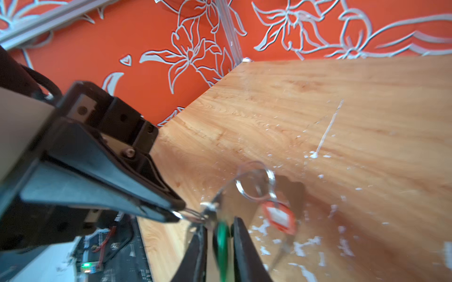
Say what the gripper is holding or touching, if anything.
unclear; its tip is by a blurry greyish object
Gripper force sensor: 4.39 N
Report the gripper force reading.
4.39 N
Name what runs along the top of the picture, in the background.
orange panel with white floral outlines
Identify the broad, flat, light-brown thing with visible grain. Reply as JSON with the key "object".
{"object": "wooden tabletop"}
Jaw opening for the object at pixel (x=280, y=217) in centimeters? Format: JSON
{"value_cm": 3.7}
